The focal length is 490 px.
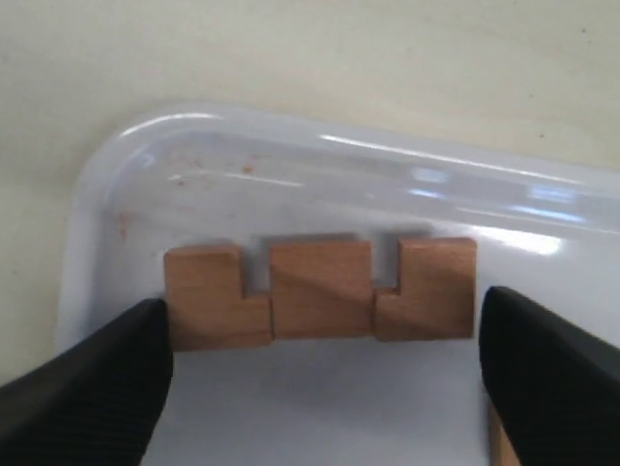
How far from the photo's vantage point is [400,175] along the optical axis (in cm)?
12.8

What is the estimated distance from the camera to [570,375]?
8.4 centimetres

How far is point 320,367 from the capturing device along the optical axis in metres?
0.14

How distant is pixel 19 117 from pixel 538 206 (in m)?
0.14

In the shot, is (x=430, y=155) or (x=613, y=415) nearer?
(x=613, y=415)

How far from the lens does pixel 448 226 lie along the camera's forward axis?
13.4cm

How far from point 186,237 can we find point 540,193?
95 millimetres

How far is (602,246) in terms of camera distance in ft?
0.46

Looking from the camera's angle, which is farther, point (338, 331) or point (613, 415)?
point (338, 331)

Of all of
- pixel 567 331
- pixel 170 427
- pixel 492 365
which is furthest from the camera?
pixel 170 427

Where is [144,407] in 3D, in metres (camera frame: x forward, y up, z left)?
(0.105, -0.037, 0.035)

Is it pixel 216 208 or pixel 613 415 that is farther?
pixel 216 208

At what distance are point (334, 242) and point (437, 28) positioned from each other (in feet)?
0.20

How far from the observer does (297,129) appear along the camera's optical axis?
0.12 m

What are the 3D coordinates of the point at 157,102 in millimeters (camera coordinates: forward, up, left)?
(121, 33, 38)

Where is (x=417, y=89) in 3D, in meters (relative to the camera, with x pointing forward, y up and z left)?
(0.128, 0.038, -0.028)

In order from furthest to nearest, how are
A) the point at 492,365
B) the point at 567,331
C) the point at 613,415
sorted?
1. the point at 492,365
2. the point at 567,331
3. the point at 613,415

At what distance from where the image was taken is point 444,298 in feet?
0.40

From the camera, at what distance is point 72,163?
0.12m

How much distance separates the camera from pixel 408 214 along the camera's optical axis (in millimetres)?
132

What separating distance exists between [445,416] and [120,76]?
0.419 ft

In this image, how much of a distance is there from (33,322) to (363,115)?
10.1 centimetres
